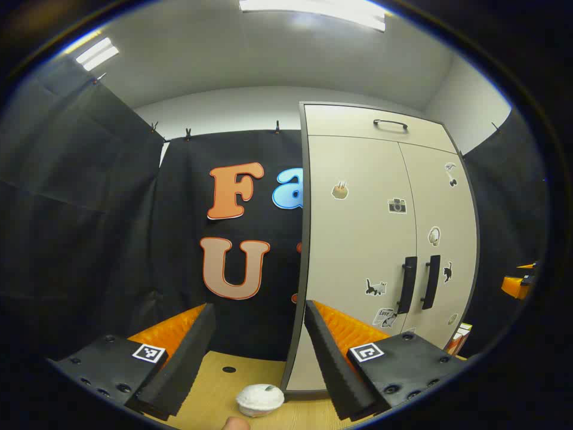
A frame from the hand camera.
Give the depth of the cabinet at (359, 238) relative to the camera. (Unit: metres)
0.379 m.
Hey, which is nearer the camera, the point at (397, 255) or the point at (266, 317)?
The point at (397, 255).
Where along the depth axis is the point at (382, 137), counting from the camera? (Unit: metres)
0.435 m.
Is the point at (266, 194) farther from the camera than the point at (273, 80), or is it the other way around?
The point at (273, 80).
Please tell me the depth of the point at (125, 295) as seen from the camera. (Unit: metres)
0.527 m.
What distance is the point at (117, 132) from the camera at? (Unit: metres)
0.509 m.
